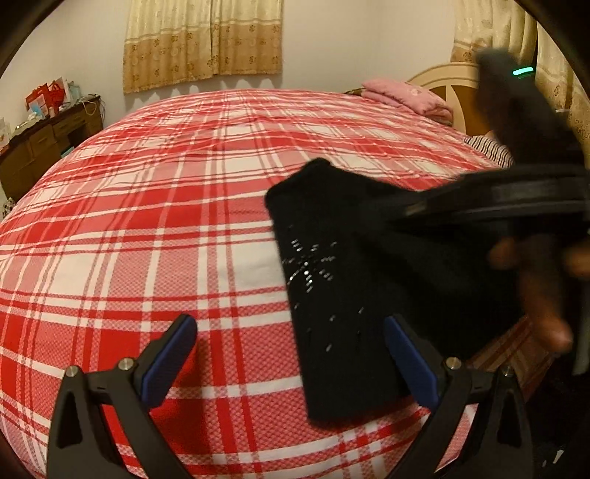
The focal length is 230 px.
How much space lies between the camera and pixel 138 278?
0.130 m

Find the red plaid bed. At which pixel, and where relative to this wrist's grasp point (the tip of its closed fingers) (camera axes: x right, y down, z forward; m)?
(177, 206), offset (-0.100, -0.076, 0.056)

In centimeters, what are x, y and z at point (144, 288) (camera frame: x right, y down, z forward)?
(-9.4, 2.4, 12.6)

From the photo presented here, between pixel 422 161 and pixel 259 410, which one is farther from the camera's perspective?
pixel 422 161

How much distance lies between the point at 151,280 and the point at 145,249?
31 millimetres

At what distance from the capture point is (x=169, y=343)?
80 mm

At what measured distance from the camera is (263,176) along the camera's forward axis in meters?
0.230

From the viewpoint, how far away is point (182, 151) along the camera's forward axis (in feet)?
0.924

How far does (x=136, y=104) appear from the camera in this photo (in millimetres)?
1442

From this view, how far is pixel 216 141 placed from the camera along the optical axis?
12.10 inches

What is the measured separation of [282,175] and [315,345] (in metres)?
0.182

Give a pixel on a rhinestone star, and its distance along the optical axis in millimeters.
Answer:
(308, 271), 124 millimeters

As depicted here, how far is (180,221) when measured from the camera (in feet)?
0.563

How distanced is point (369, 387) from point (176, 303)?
11.7 centimetres

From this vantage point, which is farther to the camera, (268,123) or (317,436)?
(268,123)

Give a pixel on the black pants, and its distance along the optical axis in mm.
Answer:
(332,294), 116 mm

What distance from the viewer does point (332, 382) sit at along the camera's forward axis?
9.3 cm

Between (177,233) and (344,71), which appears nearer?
(177,233)

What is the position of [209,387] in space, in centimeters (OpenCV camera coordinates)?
(-4.0, 6.9, 9.5)

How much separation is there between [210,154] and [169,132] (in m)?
0.190
